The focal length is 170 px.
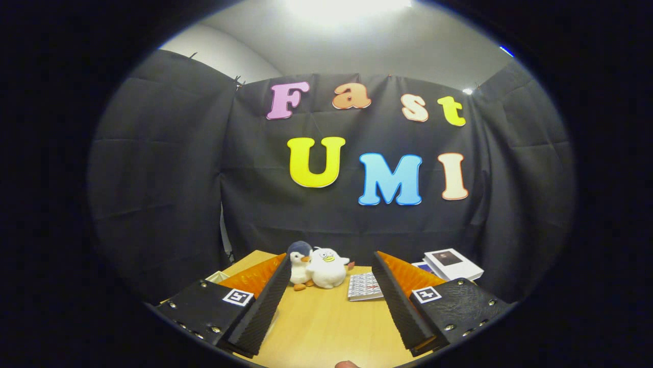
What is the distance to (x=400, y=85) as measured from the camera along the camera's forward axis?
2.862 ft

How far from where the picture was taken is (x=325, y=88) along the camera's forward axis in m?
0.951

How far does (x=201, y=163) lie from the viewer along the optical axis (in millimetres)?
830

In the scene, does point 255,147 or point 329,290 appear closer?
point 329,290

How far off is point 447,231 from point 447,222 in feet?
0.215

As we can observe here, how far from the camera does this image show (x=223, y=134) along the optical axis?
97.9 centimetres

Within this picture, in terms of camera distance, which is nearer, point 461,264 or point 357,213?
point 461,264

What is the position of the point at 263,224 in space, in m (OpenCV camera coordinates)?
(-0.433, 0.249, 0.990)

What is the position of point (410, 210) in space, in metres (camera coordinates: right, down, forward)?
(0.452, 0.132, 0.871)

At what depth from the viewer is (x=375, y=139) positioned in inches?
35.77

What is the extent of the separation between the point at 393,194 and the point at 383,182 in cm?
9.4

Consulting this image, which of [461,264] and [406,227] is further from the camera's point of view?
[406,227]

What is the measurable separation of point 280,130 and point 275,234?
76.8 cm

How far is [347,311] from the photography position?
1.396 feet

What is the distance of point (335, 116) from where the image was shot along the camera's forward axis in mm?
947

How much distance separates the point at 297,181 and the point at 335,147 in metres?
0.321

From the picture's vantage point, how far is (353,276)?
62.0cm
